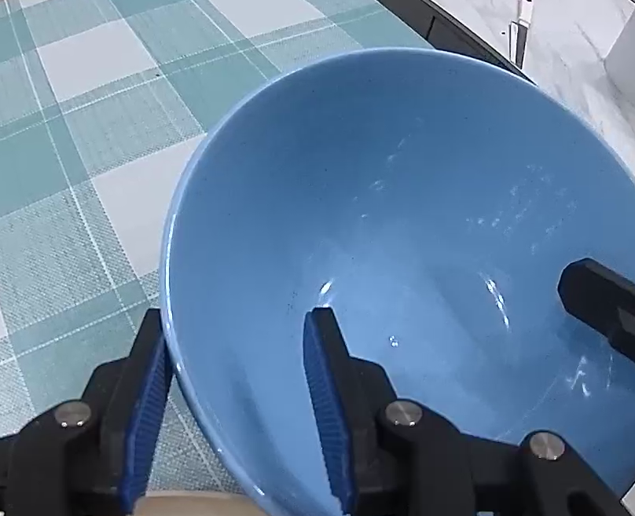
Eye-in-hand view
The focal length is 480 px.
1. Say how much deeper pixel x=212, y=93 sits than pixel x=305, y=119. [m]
Approximately 0.138 metres
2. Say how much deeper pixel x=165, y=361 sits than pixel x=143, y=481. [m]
Approximately 0.030 metres
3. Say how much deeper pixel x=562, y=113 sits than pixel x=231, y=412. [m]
Approximately 0.035 metres
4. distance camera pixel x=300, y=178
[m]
Approximately 0.175 metres
